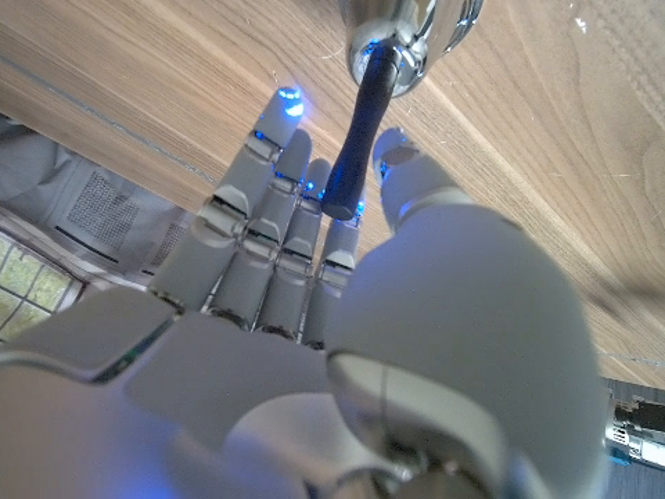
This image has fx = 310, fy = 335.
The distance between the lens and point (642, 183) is 24.6cm.
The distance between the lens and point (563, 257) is 36.7cm.
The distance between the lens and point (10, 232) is 49.2cm.
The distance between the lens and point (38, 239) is 52.6cm.
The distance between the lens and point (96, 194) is 60.4cm.
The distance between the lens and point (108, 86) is 34.0cm.
